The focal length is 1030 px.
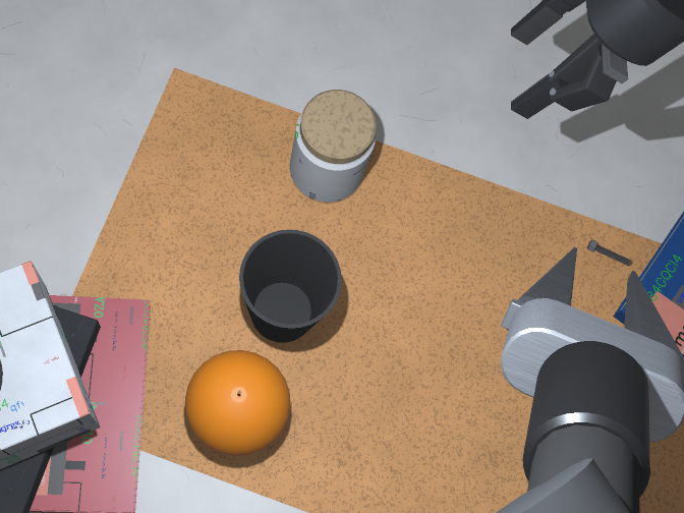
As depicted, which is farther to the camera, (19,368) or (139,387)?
(139,387)

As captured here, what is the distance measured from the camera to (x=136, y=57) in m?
0.92

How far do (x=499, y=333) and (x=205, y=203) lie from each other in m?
0.28

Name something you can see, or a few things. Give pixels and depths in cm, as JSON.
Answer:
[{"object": "bolt", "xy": [608, 252], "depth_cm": 90.5}, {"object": "jar", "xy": [332, 146], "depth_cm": 80.5}, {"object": "cup", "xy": [289, 283], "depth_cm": 86.5}]

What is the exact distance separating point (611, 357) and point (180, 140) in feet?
1.66

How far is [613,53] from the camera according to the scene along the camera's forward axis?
0.63 m

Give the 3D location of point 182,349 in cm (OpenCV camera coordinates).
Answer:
(-13.1, 7.7, 84.1)

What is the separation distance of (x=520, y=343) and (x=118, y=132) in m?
0.49

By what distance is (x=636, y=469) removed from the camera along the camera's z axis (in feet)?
1.45

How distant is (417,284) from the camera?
88.3 centimetres

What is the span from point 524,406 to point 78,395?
370 mm

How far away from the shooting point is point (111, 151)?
88.7 centimetres

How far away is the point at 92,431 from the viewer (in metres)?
0.77

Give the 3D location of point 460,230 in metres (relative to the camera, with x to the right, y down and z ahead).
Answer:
(0.104, -0.023, 0.902)

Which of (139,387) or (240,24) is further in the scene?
(240,24)

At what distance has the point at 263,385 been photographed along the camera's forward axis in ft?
2.52

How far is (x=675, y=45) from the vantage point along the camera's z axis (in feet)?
2.04
